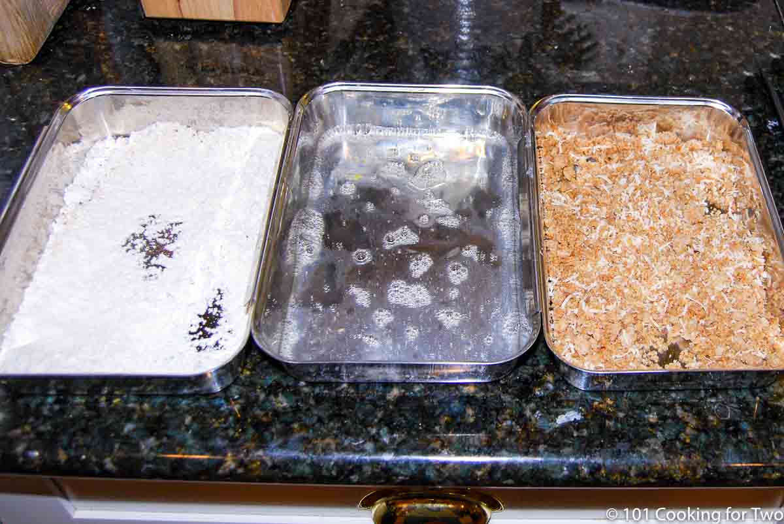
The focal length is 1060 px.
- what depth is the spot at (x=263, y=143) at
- Roughly 32.7 in.
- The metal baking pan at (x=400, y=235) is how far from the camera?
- 31.4 in, roughly.
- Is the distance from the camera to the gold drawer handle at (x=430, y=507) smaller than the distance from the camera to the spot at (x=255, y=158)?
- Yes
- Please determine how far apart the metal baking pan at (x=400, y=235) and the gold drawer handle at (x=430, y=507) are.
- It's about 8.0 in.
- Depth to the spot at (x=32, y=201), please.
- Its depth is about 30.1 in.
